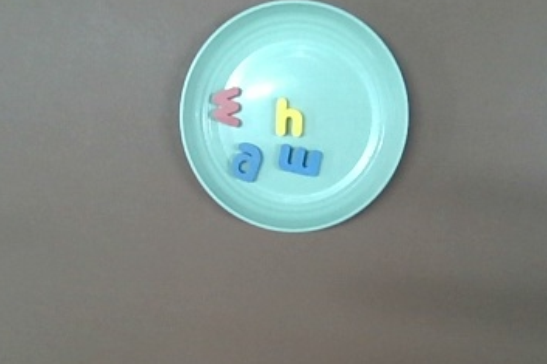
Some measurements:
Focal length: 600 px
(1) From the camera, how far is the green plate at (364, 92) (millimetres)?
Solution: The depth is 533 millimetres.
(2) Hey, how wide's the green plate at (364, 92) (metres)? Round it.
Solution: That'd be about 0.20 metres.
